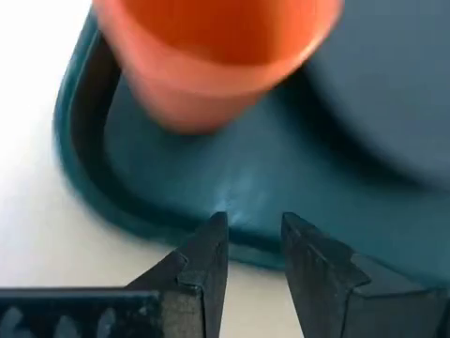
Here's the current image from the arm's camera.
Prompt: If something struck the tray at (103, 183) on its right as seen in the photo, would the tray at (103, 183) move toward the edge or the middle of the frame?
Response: the edge

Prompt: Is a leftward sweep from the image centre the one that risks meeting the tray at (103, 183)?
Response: yes

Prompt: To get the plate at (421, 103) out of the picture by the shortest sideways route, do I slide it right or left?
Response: right

